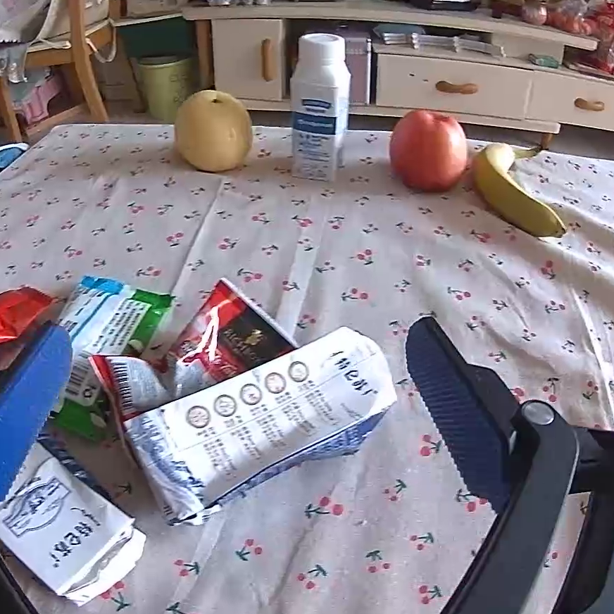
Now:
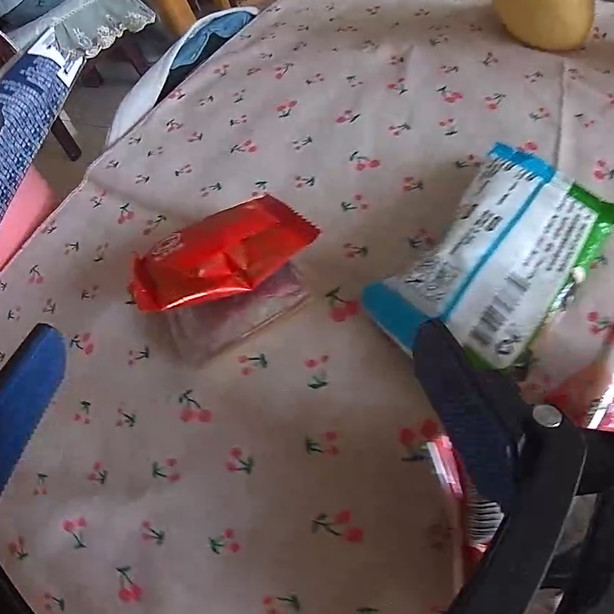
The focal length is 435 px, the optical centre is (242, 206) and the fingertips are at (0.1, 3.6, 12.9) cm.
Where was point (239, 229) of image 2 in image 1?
[7, 302]
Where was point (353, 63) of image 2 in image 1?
[79, 189]
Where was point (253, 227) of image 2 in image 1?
[15, 301]
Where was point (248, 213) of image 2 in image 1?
[13, 294]
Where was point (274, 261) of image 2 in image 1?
[27, 319]
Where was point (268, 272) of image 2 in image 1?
[24, 326]
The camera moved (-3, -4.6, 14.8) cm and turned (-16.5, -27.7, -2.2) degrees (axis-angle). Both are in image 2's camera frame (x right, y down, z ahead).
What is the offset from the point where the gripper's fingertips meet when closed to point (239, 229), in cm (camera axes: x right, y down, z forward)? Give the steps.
In image 1: (7, 302)
Lens distortion: too large to triangulate
Depth by eye ≈ 19.3 cm
Right of the camera = (x - centre x) · depth / focal length = (239 - 242) · 19.3 / 435 = -0.1 cm
Down from the camera = (y - centre y) · depth / focal length = (229 - 206) · 19.3 / 435 = 1.0 cm
From the fingertips = (right, down, depth) - fingertips = (-0.1, 1.0, 19.3) - (0.1, 3.6, 12.9) = (-0.2, -2.6, 6.4) cm
Would closing now pinch that exact spot? no
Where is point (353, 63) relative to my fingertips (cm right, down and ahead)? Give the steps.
In image 1: (79, 189)
Lens distortion: too large to triangulate
Depth by eye ≈ 29.5 cm
Right of the camera ≈ 8.0 cm
Down from the camera ≈ -10.3 cm
From the fingertips = (right, down, depth) - fingertips = (8.0, -10.3, 29.5) - (0.1, 3.6, 12.9) = (7.9, -13.9, 16.6) cm
Would closing now pinch that exact spot? no
